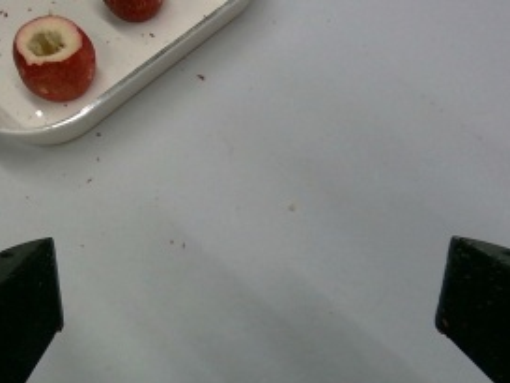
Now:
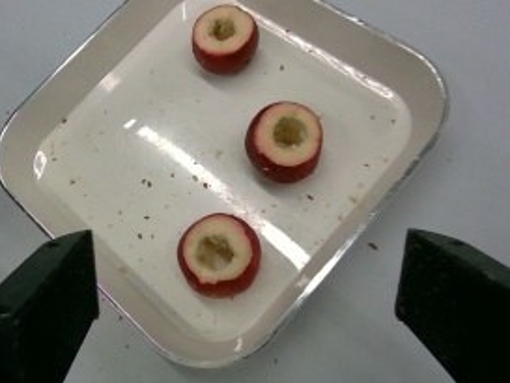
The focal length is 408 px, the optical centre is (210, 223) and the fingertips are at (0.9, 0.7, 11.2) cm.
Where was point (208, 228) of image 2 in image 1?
[45, 25]
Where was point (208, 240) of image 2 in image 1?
[43, 37]
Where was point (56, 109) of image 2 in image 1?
out of view
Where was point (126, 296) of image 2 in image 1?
out of view
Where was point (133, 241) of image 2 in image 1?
out of view
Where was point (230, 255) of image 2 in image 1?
[62, 51]
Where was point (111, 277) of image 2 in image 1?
out of view
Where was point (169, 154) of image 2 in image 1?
out of view
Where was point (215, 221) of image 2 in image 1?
[52, 20]
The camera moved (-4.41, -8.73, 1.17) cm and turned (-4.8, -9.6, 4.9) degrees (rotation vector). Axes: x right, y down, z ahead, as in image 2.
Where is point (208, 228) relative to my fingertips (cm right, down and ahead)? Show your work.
Same point in image 1: (45, 25)
Lens distortion: small
Without the rotation = (45, 25) rotated by (4.8, 9.6, -4.9) degrees = (98, 6)
Shift in y = 6 - 228 = -222 px
Pixels from centre = 6 - 223 = -217 px
Depth = (focal length * move down - pixels from centre * move ahead) / shift = (408 * (-8.73) - (-217) * 1.17) / (-222) = (-3561.84 - (-253.89)) / (-222) = -3307.95 / (-222) = 14.9 cm
Right of the camera = (x - centre x) * depth / focal length = (208 - 210) * 14.9 / 408 = -0.1 cm
Down from the camera = (y - centre y) * depth / focal length = (228 - 223) * 14.9 / 408 = 0.2 cm
From the fingertips = (right, down, depth) - fingertips = (-0.1, 0.2, 14.9) - (0.9, 0.7, 11.2) = (-1.0, -0.5, 3.7) cm
Would closing now pinch that exact spot? no
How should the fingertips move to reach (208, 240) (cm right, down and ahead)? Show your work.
Same point in image 1: (43, 37)
Lens distortion: small
Without the rotation = (43, 37) rotated by (4.8, 9.6, -4.9) degrees = (97, 18)
Shift in y = 18 - 240 = -222 px
Pixels from centre = 18 - 223 = -205 px
Depth = (focal length * move down - pixels from centre * move ahead) / shift = (408 * (-8.73) - (-205) * 1.17) / (-222) = (-3561.84 - (-239.85)) / (-222) = -3321.99 / (-222) = 15.0 cm
Right of the camera = (x - centre x) * depth / focal length = (208 - 210) * 15.0 / 408 = -0.1 cm
Down from the camera = (y - centre y) * depth / focal length = (240 - 223) * 15.0 / 408 = 0.6 cm
From the fingertips = (right, down, depth) - fingertips = (-0.1, 0.6, 15.0) - (0.9, 0.7, 11.2) = (-1.0, -0.1, 3.8) cm
Would closing now pinch that exact spot? no
